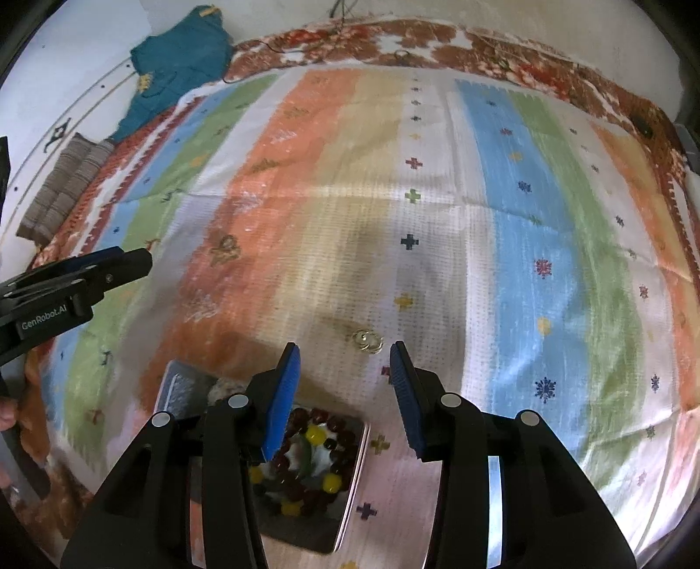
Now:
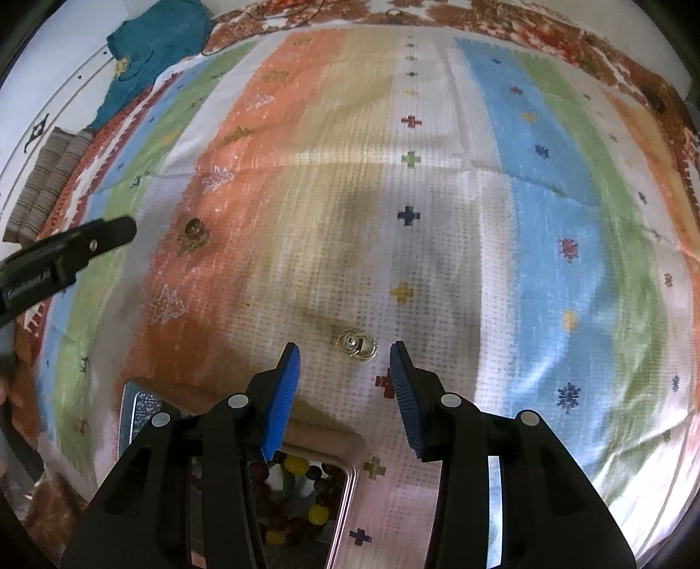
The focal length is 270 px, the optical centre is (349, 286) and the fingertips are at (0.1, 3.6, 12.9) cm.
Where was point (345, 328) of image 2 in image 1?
[358, 328]
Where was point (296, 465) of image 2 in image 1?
[316, 435]
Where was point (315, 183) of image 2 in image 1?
[334, 213]
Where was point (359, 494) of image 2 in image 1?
[366, 470]
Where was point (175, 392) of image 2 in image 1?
[207, 380]
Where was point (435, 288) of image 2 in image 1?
[430, 298]
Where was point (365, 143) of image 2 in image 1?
[376, 181]
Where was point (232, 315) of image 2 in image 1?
[262, 316]
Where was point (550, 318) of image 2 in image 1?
[525, 323]
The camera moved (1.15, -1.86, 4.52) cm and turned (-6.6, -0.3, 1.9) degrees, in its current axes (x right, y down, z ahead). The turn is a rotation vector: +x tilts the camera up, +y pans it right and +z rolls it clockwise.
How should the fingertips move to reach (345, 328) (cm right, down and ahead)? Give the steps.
Same point in image 1: (358, 328)
Lens distortion: small
With the camera's turn undone = (358, 328) rotated by (6.6, 0.3, -1.9) degrees = (360, 296)
Disparity in y = 296 − 328 = -32 px
Pixels from centre = 296 − 286 = 10 px
Depth = (focal length × move down − pixels from centre × move ahead) ÷ disparity = (270 × (-1.86) − 10 × 4.52) ÷ (-32) = (-502.2 − 45.2) ÷ (-32) = -547.4 ÷ (-32) = 17.1 cm
Right of the camera = (x − centre x) × depth ÷ focal length = (345 − 349) × 17.1 ÷ 270 = -0.3 cm
Down from the camera = (y − centre y) × depth ÷ focal length = (328 − 286) × 17.1 ÷ 270 = 2.7 cm
From the fingertips = (right, down, depth) − fingertips = (-0.3, 2.7, 17.1) − (0.1, 3.6, 12.9) = (-0.4, -0.9, 4.2) cm
Would closing now pinch that exact spot? no
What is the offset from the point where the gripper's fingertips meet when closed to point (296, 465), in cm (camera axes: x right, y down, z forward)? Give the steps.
Same point in image 1: (316, 435)
Lens distortion: too large to triangulate
Estimated depth ≈ 12.5 cm
Right of the camera ≈ -3.0 cm
Down from the camera ≈ 10.0 cm
From the fingertips = (right, down, depth) − fingertips = (-3.0, 10.0, 12.5) − (0.1, 3.6, 12.9) = (-3.1, 6.4, -0.4) cm
Would closing now pinch that exact spot? no
